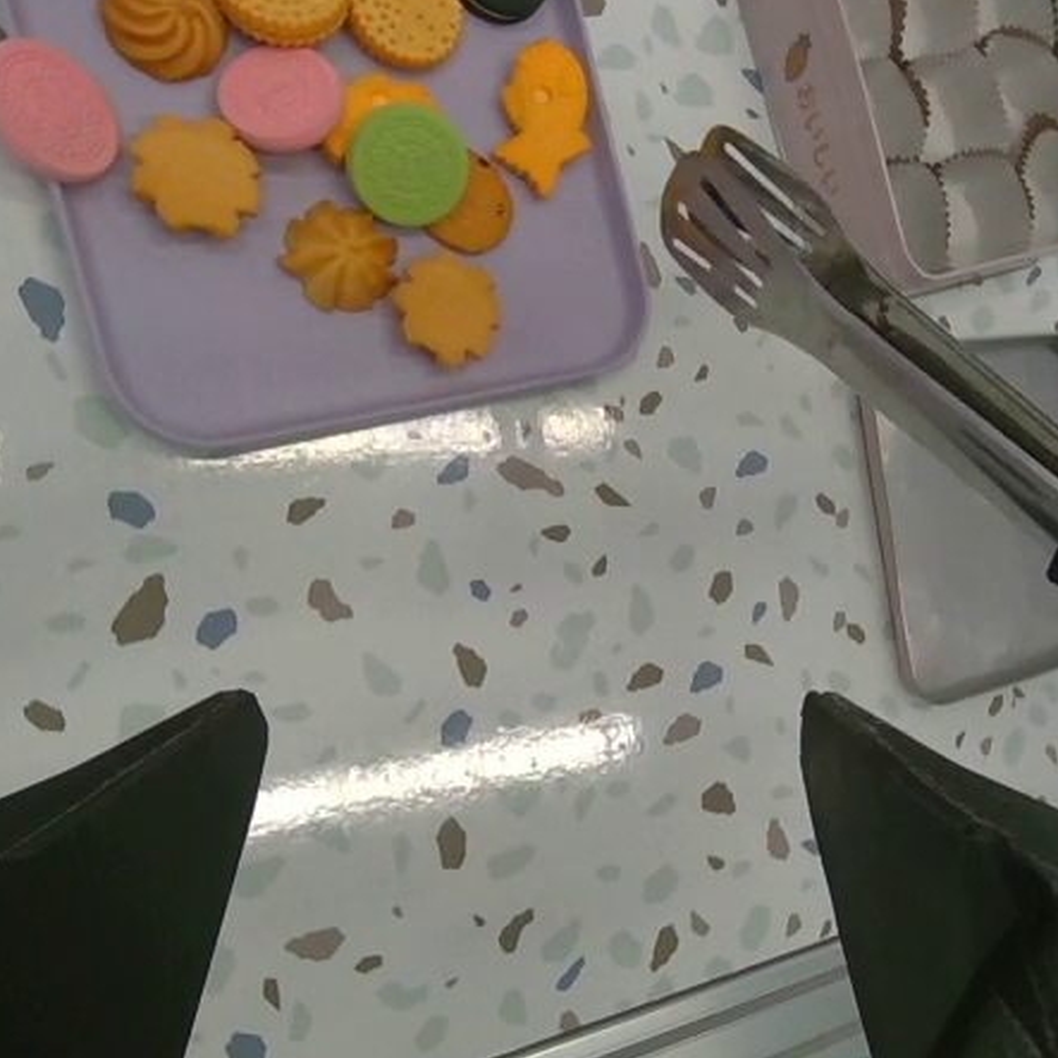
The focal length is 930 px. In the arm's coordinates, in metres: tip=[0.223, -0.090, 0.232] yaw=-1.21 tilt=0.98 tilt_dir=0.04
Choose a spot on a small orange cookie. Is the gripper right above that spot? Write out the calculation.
Small orange cookie: at (199, 175)
Going straight down, the gripper lands at: (299, 653)
Gap right in the picture ≈ -0.042 m
Gap up in the picture ≈ 0.167 m
Picture right, in the arm's axes = (cos(yaw), sin(yaw)) = (cos(-1.21), sin(-1.21)) = (0.353, -0.936)
Picture up, in the arm's axes = (-sin(yaw), cos(yaw)) = (0.936, 0.353)
Move = gap right × picture right + gap up × picture up = -0.042 × (0.353, -0.936) + 0.167 × (0.936, 0.353) = (0.141, 0.098) m
Goal = tip + move = (0.223, -0.090) + (0.141, 0.098) = (0.364, 0.008) m
Distance to move = √(0.141² + 0.098²) = 0.172 m
Lined up (within 0.02 m)? 0.172 ≥ 0.02, so no
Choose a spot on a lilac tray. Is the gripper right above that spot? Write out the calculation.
Lilac tray: at (216, 352)
Going straight down, the gripper lands at: (299, 653)
Gap right in the picture ≈ -0.033 m
Gap up in the picture ≈ 0.110 m
Picture right, in the arm's axes = (cos(yaw), sin(yaw)) = (cos(-1.21), sin(-1.21)) = (0.353, -0.936)
Picture up, in the arm's axes = (-sin(yaw), cos(yaw)) = (0.936, 0.353)
Move = gap right × picture right + gap up × picture up = -0.033 × (0.353, -0.936) + 0.110 × (0.936, 0.353) = (0.091, 0.070) m
Goal = tip + move = (0.223, -0.090) + (0.091, 0.070) = (0.314, -0.020) m
Distance to move = √(0.091² + 0.070²) = 0.115 m
Lined up (within 0.02 m)? 0.115 ≥ 0.02, so no
